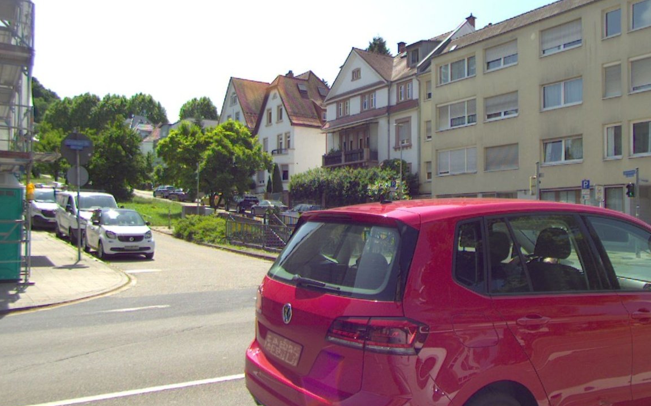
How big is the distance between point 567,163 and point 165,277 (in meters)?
24.4

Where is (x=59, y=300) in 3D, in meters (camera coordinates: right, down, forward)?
(-4.56, 1.60, 9.48)

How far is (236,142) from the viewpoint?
35.6 metres

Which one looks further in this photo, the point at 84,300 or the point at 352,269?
the point at 84,300

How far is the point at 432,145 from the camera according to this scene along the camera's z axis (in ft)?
126

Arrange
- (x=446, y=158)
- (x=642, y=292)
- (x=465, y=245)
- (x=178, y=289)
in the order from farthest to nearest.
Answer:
(x=446, y=158)
(x=178, y=289)
(x=465, y=245)
(x=642, y=292)

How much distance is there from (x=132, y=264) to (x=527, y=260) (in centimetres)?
1340

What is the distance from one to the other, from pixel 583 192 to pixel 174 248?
62.7 ft

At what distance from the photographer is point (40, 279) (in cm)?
1170

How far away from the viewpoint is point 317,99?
62.3 m

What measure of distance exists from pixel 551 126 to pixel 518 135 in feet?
6.81

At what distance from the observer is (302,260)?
380 cm

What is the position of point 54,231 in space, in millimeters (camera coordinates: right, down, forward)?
(-11756, 1182, 24010)

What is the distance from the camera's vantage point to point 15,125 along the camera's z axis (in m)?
13.3

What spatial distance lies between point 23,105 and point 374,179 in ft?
95.8

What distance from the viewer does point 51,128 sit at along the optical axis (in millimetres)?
70345

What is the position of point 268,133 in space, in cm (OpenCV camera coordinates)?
(-650, -756, 6294)

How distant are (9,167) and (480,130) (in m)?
27.9

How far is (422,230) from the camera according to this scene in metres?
2.80

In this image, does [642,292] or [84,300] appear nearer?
[642,292]

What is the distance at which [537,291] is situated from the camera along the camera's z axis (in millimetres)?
3058

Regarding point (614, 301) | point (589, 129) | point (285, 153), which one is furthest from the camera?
point (285, 153)
